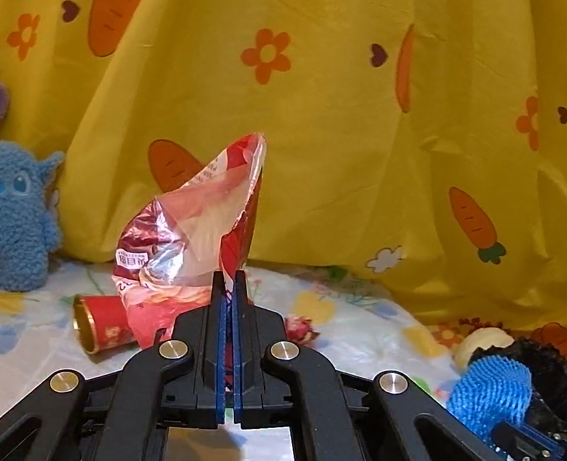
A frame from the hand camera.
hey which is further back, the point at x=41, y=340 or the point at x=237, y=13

point at x=237, y=13

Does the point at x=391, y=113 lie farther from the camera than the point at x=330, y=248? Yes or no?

no

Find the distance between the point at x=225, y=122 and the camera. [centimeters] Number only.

49.5

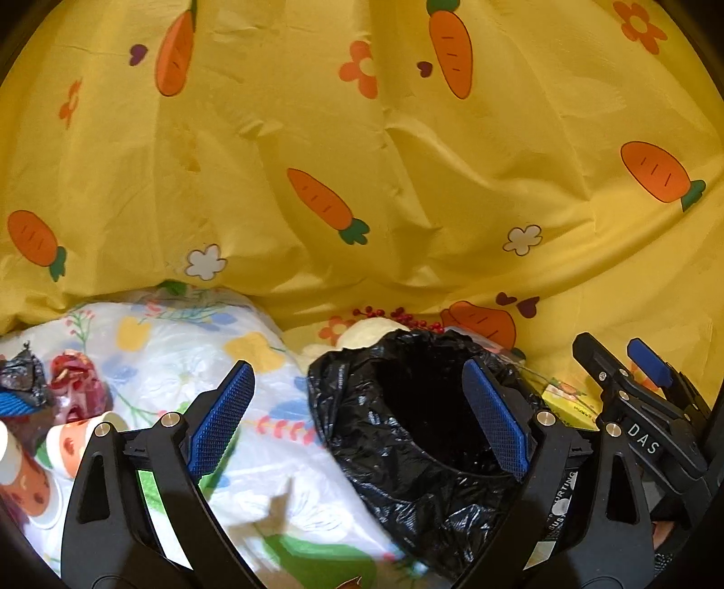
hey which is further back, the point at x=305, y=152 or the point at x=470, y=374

point at x=305, y=152

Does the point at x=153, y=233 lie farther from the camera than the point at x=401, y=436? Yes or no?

yes

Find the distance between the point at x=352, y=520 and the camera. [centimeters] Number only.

16.1

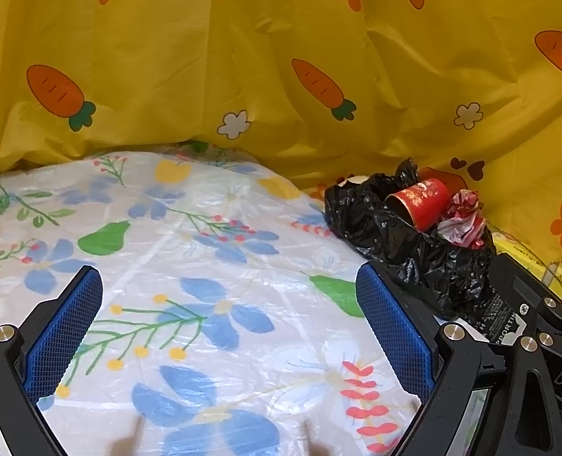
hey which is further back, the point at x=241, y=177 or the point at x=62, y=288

point at x=241, y=177

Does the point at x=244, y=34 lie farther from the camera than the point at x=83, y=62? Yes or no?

yes

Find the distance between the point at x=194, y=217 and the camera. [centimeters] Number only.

42.3

